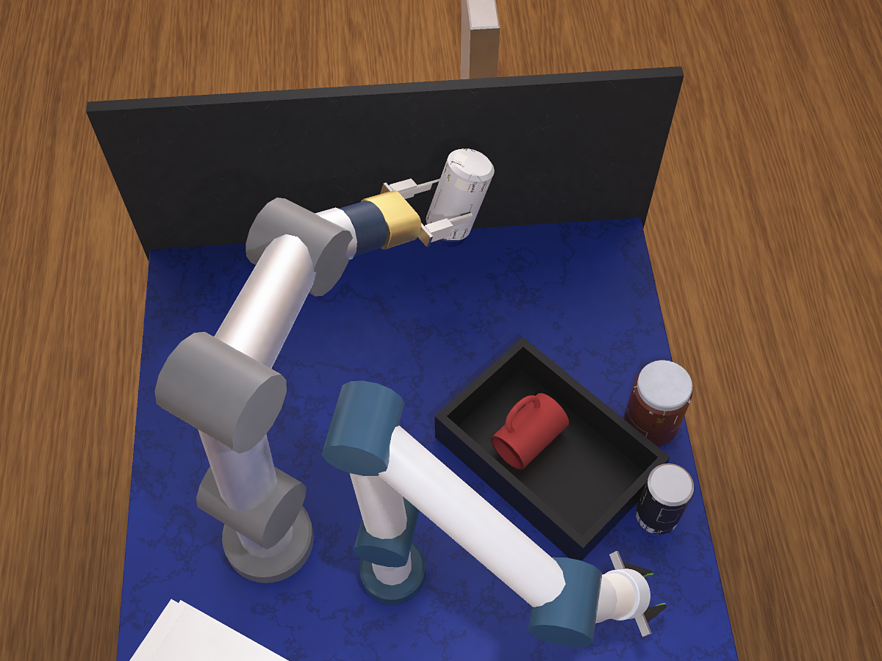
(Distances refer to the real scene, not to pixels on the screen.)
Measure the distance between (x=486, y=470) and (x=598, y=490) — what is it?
0.18m

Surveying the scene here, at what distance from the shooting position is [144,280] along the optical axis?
2.69m

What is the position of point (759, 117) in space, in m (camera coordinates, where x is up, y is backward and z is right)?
(0.601, -2.972, 0.897)

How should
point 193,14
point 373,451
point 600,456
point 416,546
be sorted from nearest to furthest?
point 373,451 < point 416,546 < point 600,456 < point 193,14

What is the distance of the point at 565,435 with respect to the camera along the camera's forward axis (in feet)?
5.52

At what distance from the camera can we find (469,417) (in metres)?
1.70

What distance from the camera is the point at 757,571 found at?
2.29 meters

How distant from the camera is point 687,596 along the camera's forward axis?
1.55m

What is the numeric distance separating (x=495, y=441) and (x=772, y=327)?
1.22 meters

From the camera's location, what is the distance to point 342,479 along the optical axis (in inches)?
64.85

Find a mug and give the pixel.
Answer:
[529, 430]

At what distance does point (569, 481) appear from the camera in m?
1.64

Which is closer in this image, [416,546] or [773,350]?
[416,546]

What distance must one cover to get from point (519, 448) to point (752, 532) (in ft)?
3.17

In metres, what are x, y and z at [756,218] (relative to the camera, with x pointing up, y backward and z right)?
(0.296, -2.786, 0.833)

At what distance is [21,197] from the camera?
111.55 inches

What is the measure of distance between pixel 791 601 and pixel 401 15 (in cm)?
199.8

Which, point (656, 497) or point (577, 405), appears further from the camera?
point (577, 405)
